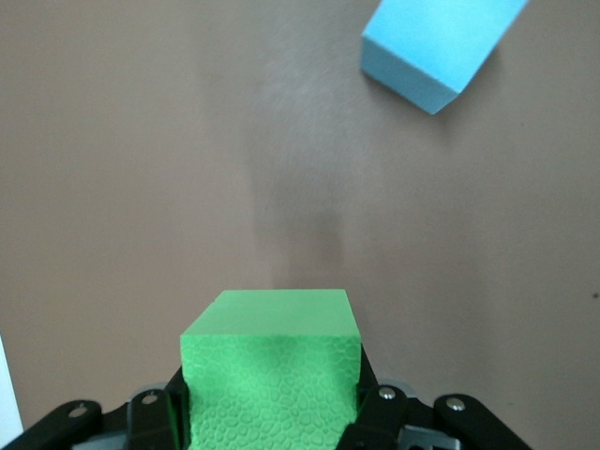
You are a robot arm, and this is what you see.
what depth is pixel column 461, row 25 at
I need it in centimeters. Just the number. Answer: 17.8
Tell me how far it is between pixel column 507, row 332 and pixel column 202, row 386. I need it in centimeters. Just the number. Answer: 21.7
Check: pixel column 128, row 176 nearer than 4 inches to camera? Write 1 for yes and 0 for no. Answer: 0
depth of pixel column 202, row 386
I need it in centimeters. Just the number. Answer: 12.1
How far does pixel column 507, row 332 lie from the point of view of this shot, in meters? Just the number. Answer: 0.248
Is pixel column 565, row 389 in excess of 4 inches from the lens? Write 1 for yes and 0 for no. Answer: 1
